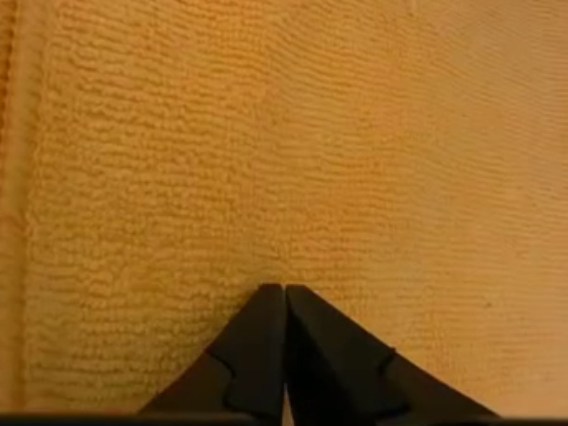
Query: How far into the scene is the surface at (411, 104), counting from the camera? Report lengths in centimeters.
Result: 14.0
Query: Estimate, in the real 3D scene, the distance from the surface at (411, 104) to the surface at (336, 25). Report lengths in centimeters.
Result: 2.8
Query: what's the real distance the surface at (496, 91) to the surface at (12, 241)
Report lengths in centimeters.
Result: 13.7
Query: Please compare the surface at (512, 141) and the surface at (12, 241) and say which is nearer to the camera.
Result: surface at (12, 241)
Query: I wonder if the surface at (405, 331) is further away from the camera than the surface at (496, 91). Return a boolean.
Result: false
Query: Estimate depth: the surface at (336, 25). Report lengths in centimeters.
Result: 12.9
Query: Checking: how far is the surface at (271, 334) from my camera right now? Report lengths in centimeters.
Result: 8.0
